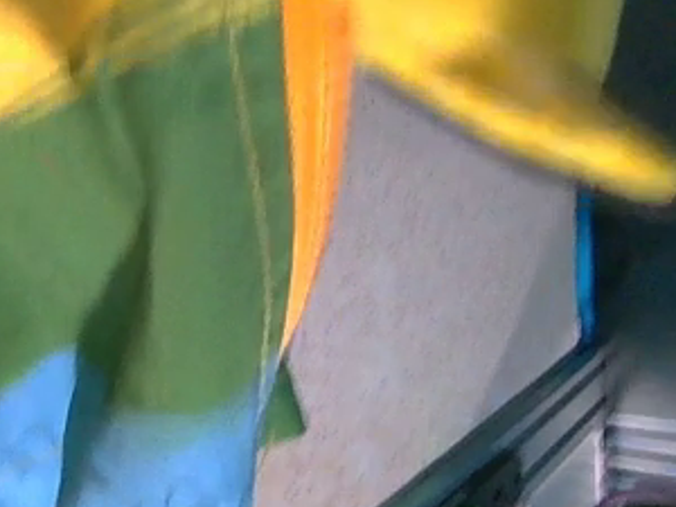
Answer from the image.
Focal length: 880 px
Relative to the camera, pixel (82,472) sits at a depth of 5 in.
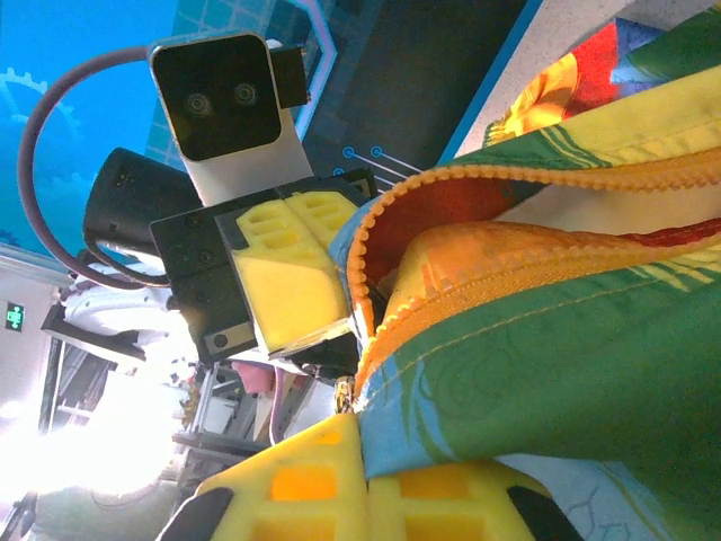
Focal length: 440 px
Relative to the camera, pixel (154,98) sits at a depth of 23 in.
